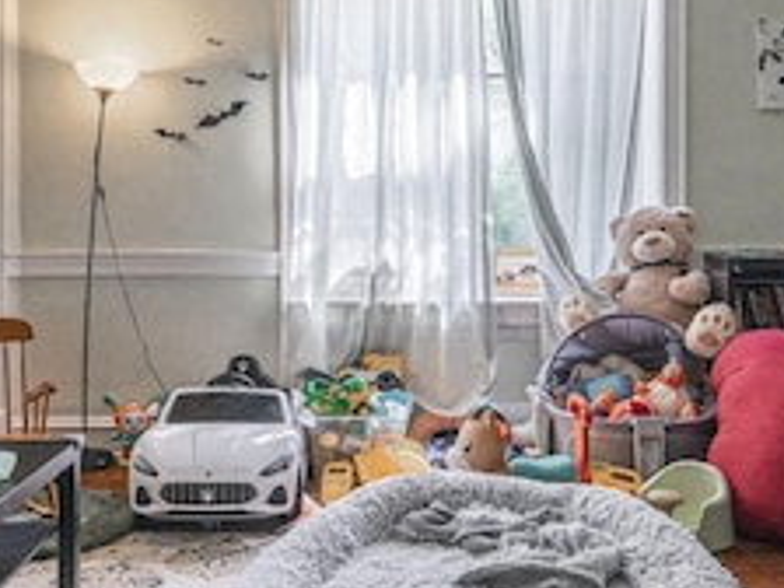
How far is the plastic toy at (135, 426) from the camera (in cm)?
408.6
